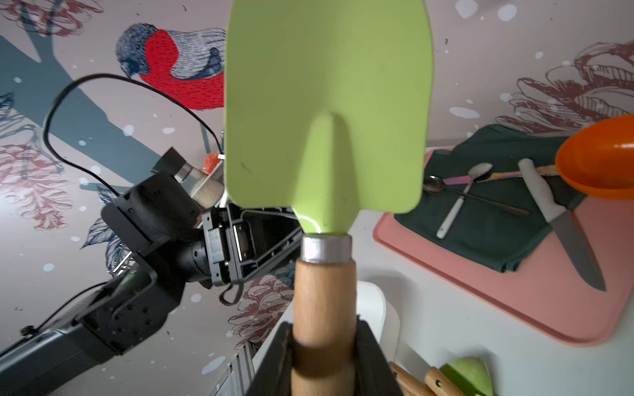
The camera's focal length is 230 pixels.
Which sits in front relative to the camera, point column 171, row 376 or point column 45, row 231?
Point column 45, row 231.

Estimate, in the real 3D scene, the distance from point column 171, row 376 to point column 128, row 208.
24.0 inches.

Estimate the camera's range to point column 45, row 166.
18.9 inches.

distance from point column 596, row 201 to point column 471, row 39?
12.1 inches.

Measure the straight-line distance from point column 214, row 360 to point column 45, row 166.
22.5 inches.

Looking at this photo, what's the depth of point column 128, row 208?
8.4 inches.

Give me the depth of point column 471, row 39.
16.4 inches.

